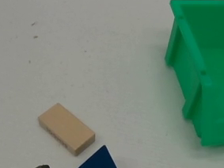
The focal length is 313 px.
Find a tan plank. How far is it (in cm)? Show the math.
Location: (66, 128)
Opposite edges: (47, 110), (87, 147)
Apparent span = √((87 − 47)² + (147 − 110)²) = 54 px
Physical span ≈ 6.1 cm
Distance = focal length × physical span ÷ apparent span = 313 × 6.1 ÷ 54 = 35.4 cm
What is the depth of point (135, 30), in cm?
44.3
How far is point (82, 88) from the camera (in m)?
0.377
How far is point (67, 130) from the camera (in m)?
0.328
